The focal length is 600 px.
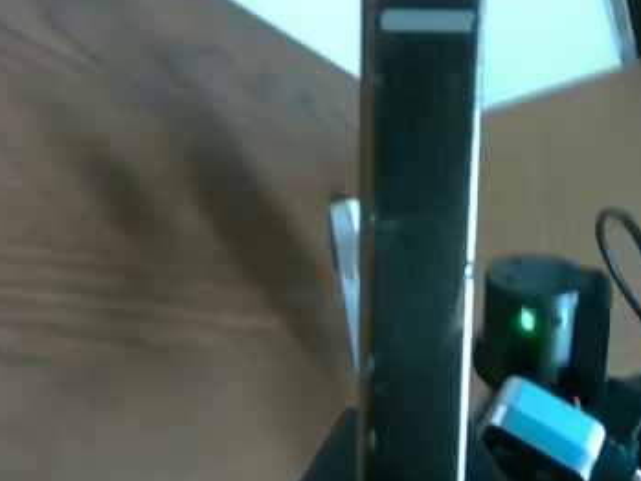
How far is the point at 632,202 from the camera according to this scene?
2.991 ft

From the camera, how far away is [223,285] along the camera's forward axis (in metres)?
0.548

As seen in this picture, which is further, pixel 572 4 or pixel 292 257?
pixel 572 4

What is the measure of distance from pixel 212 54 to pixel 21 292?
30.8 cm

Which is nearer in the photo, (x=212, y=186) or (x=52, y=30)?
(x=52, y=30)

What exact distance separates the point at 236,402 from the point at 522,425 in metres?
0.354

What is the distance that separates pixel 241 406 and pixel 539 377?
12.15 inches

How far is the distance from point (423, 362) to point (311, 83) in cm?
73.5

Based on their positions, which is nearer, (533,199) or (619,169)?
(619,169)

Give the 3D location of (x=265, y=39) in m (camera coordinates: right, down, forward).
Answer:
(-0.060, -0.229, 0.689)

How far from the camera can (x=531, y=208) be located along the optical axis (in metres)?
1.016

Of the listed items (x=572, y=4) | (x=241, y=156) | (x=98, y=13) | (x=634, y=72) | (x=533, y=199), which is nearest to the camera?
(x=98, y=13)

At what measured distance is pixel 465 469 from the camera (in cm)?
6.6

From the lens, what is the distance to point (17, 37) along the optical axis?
42.9 cm

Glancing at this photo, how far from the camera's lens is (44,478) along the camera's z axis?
1.262 ft

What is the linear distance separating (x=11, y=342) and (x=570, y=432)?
32.4 centimetres

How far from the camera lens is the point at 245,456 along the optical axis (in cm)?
52.9

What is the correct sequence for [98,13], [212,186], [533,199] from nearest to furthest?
[98,13] → [212,186] → [533,199]

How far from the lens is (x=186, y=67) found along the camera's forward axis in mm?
567

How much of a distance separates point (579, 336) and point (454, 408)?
10.38 inches

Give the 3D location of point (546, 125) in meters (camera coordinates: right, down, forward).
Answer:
(0.399, -0.203, 1.005)

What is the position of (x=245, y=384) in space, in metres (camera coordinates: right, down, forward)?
(-0.064, 0.128, 0.547)

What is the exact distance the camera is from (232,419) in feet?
1.722
